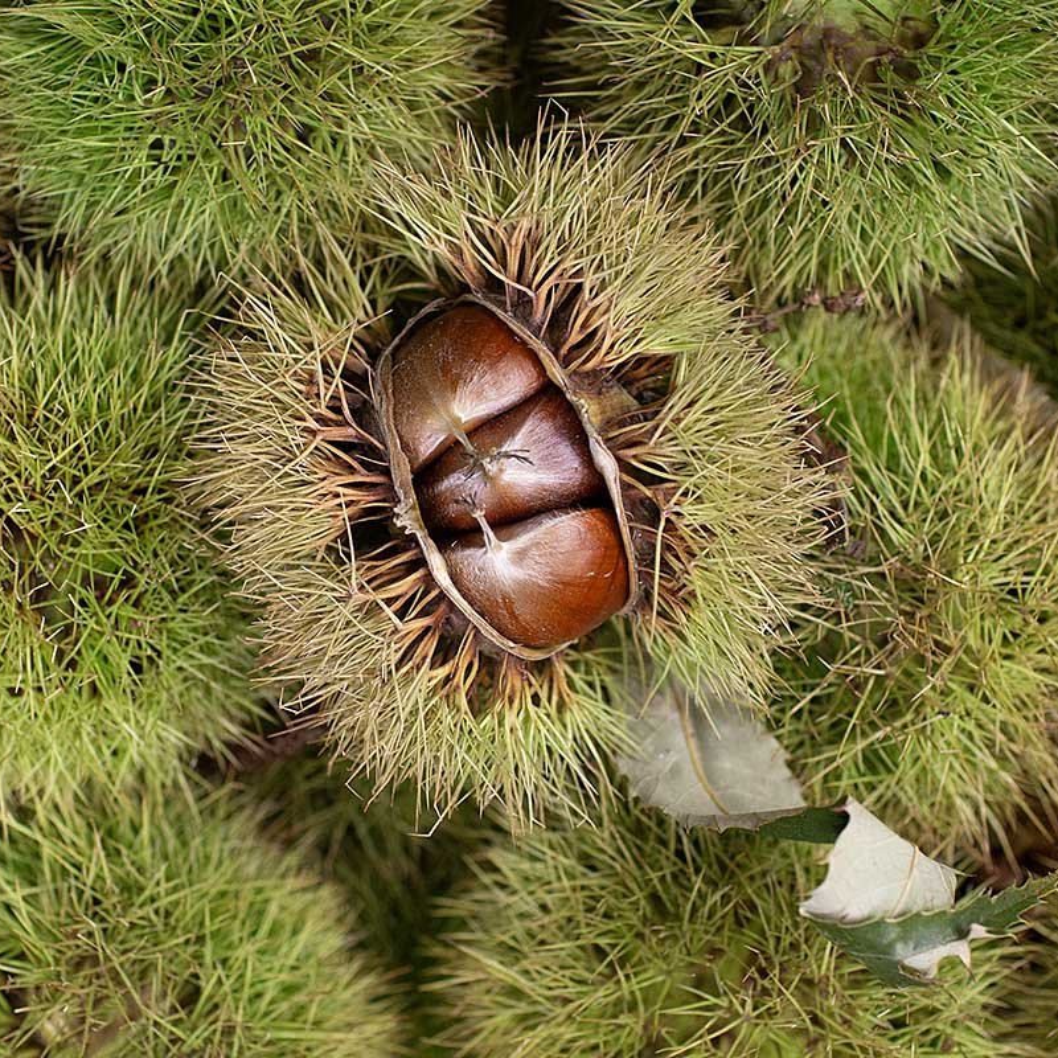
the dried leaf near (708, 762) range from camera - 27.4 cm
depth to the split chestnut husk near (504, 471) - 23.9 cm
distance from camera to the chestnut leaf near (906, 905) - 25.8 cm
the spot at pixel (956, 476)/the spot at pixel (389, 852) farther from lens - the spot at pixel (389, 852)
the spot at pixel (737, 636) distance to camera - 25.2 cm
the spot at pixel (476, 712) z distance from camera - 25.7 cm
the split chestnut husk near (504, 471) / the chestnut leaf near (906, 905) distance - 8.6 cm
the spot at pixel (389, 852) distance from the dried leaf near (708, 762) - 7.1 cm
